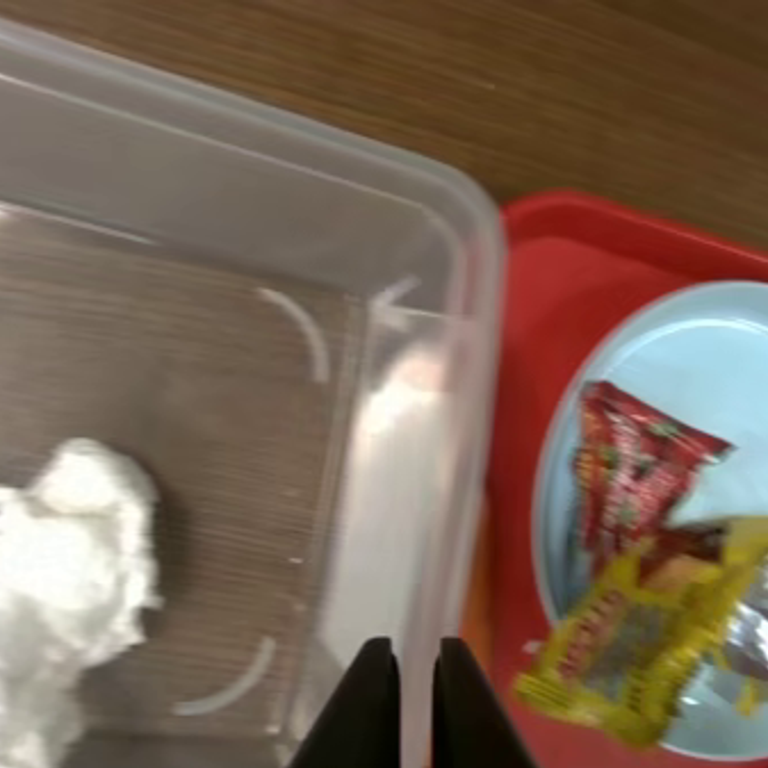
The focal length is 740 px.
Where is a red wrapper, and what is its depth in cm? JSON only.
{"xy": [641, 454], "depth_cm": 27.2}
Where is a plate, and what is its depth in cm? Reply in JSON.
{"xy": [732, 354], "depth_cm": 30.5}
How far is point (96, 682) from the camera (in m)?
0.237
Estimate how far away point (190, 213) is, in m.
0.220
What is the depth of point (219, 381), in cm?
25.1
